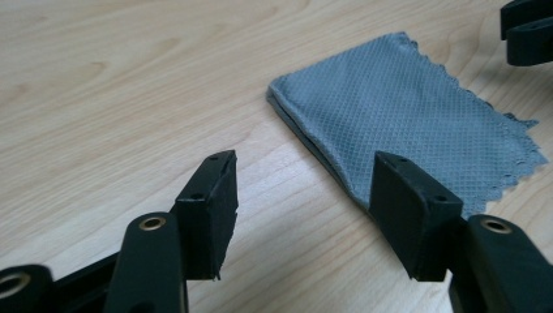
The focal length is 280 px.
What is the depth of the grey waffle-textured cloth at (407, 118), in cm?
17.4
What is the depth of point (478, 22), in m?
0.244
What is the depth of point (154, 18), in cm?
20.5
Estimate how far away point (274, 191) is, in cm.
14.2
